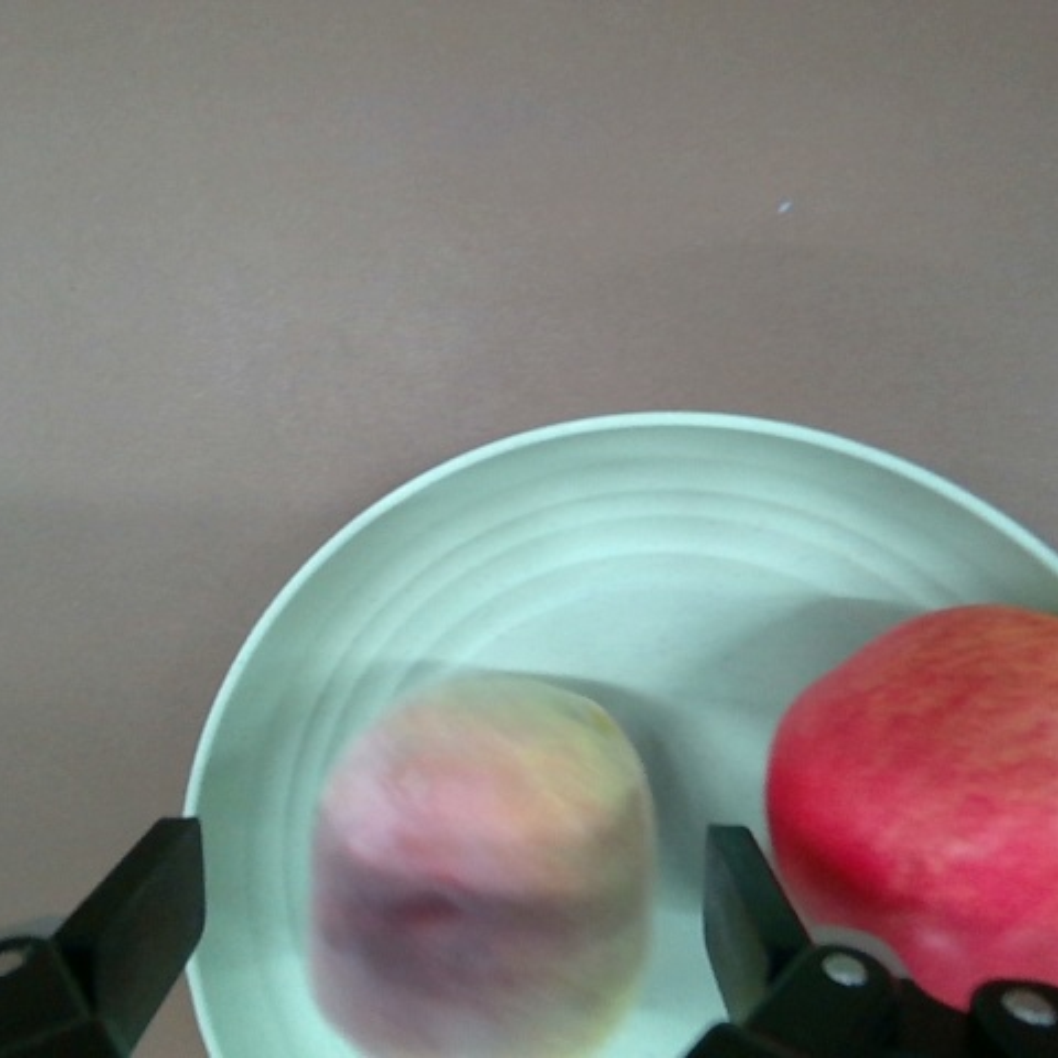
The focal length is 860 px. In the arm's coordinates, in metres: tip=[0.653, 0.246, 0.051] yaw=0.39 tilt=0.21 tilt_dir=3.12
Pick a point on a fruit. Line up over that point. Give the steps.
Fruit: at (483, 880)
Spot straight below the gripper: (460, 843)
Gap right in the image ~ 0.006 m
Gap up in the image ~ -0.004 m
Image right, in the arm's axes = (cos(yaw), sin(yaw)) = (cos(0.39), sin(0.39)) = (0.925, 0.380)
Image up, in the arm's axes = (-sin(yaw), cos(yaw)) = (-0.380, 0.925)
Move = gap right * image right + gap up * image up = 0.006 * (0.925, 0.380) + (-0.004) * (-0.380, 0.925) = (0.007, -0.001) m
New position = tip + move = (0.653, 0.246) + (0.007, -0.001) = (0.660, 0.245) m
Length of the move = sqrt(0.007**2 + (-0.001)**2) = 0.007 m
Already lined up (within 0.02 m)? 0.007 < 0.02, so yes
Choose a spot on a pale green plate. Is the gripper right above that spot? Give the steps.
Pale green plate: at (671, 563)
Spot straight below the gripper: (460, 843)
Gap right in the image ~ 0.040 m
Gap up in the image ~ 0.051 m
Image right, in the arm's axes = (cos(yaw), sin(yaw)) = (cos(0.39), sin(0.39)) = (0.925, 0.380)
Image up, in the arm's axes = (-sin(yaw), cos(yaw)) = (-0.380, 0.925)
Move = gap right * image right + gap up * image up = 0.040 * (0.925, 0.380) + 0.051 * (-0.380, 0.925) = (0.018, 0.062) m
New position = tip + move = (0.653, 0.246) + (0.018, 0.062) = (0.671, 0.308) m
Length of the move = sqrt(0.018**2 + 0.062**2) = 0.065 m
Lined up (within 0.02 m)? 0.065 >= 0.02, so no
